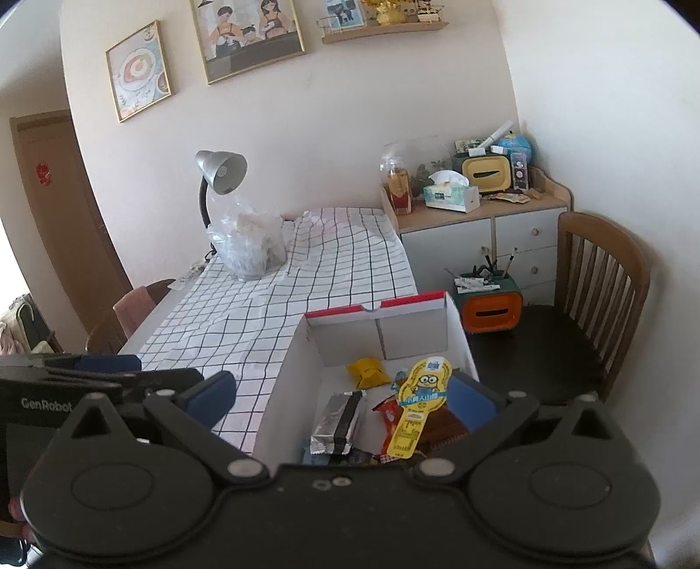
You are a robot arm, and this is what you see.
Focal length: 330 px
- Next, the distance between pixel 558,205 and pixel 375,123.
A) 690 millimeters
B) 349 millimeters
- A
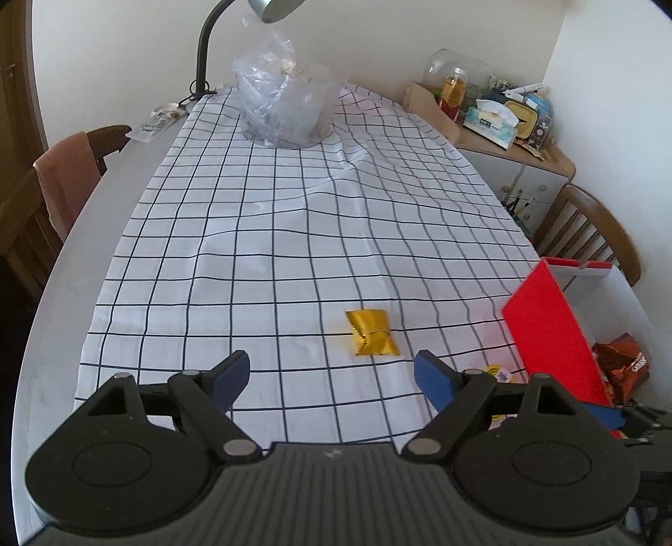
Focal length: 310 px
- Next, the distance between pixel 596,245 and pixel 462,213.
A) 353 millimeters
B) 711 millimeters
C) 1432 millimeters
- B
